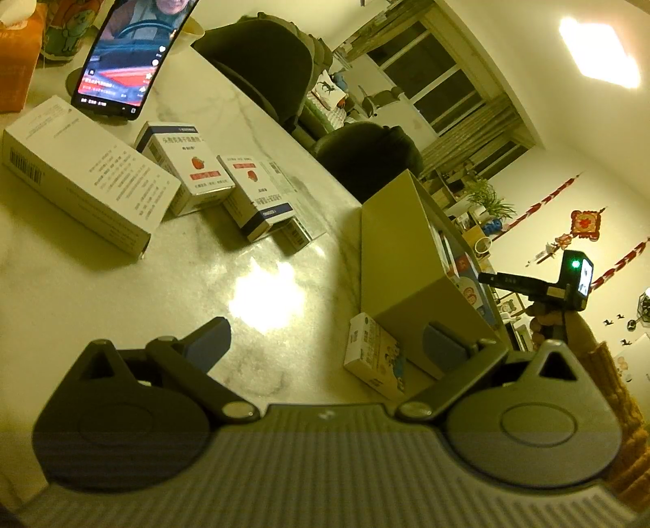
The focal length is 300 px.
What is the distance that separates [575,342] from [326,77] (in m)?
3.177

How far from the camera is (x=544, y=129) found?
3.006 metres

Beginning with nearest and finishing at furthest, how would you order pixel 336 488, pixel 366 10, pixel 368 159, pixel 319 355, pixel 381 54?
pixel 336 488, pixel 319 355, pixel 368 159, pixel 366 10, pixel 381 54

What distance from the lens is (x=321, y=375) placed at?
25.8 cm

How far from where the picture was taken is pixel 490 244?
318.7cm

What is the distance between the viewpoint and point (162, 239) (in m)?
0.204

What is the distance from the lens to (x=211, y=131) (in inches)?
13.32

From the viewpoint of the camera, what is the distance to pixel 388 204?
1.589 ft

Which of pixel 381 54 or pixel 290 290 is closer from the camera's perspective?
pixel 290 290

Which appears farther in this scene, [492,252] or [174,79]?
[492,252]

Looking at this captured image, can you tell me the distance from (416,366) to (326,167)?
2.361 ft

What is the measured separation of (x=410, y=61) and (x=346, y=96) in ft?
5.857

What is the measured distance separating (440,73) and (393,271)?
4743mm

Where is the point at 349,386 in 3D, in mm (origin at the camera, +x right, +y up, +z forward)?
(21, -130, 272)

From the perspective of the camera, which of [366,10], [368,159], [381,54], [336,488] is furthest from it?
[381,54]

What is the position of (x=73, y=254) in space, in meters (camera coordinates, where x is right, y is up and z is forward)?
(-0.157, -0.002, 0.138)

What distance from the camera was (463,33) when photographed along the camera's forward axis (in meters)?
2.912

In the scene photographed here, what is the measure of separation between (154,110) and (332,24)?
3.038 metres

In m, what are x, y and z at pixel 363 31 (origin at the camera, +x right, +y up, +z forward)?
(0.501, 3.095, 3.423)

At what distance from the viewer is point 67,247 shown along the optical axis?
136 mm

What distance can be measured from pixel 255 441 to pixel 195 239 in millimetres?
209

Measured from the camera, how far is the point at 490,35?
252.8 cm
